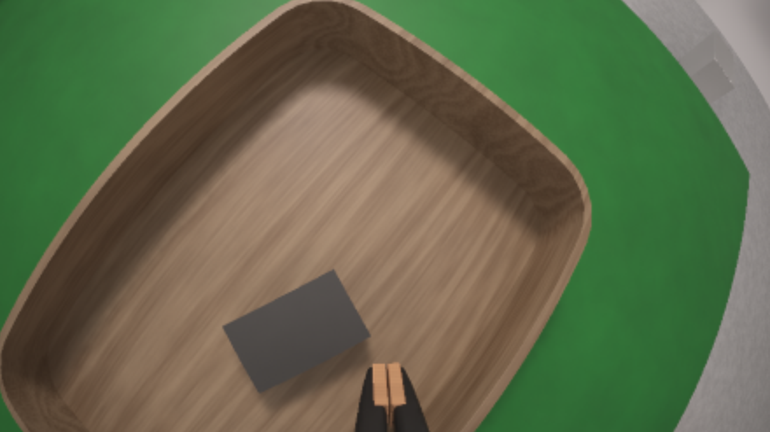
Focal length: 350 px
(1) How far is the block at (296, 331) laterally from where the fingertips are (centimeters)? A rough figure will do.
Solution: Maybe 4 cm left.
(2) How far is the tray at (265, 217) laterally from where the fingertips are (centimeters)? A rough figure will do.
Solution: Maybe 6 cm left.
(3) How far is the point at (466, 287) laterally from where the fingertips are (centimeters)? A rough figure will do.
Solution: Maybe 5 cm right.
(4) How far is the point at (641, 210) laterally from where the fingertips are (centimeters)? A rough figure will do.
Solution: Maybe 20 cm right.
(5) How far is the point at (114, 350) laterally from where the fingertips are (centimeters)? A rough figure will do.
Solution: Maybe 15 cm left.
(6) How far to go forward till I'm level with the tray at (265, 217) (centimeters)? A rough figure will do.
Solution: 5 cm along the approach axis.
